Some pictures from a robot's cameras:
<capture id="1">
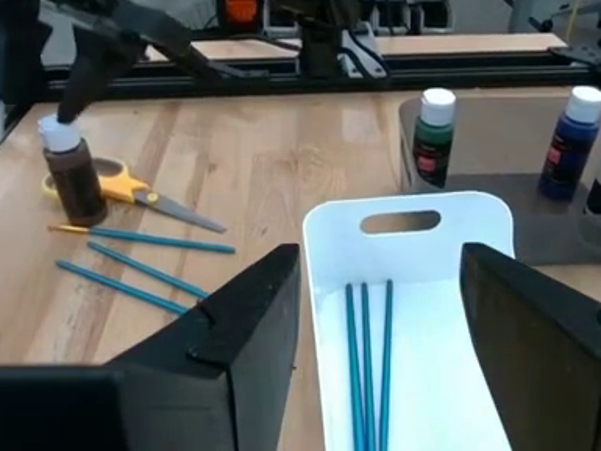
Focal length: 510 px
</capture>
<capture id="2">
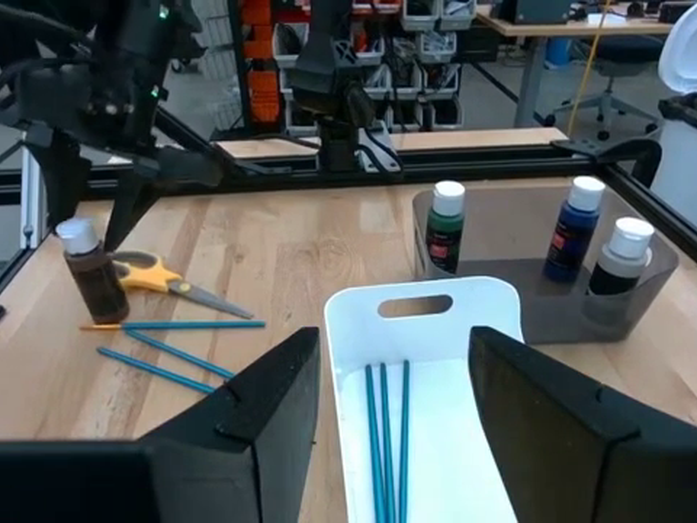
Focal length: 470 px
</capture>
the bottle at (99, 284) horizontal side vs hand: left
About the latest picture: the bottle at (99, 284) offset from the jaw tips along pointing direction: 28 cm
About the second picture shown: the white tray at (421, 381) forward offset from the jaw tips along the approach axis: 22 cm
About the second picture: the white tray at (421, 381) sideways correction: 5 cm right
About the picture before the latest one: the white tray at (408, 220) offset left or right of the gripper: 5 cm right
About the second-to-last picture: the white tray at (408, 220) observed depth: 37 cm
